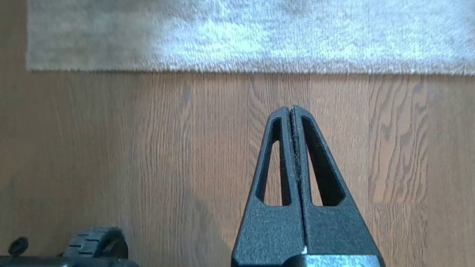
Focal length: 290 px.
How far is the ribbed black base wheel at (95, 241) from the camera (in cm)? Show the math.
Actual span ≈ 9.7 cm
Edges: (70, 241), (125, 243)
Span in the image = √((125 − 70)² + (243 − 241)²) = 55 px
Distance from the camera = focal length × actual span / span in the image = 290 × 9.7 / 55 = 51.1 cm
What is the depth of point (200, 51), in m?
0.60
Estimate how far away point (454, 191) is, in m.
0.59
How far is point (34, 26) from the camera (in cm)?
60.7
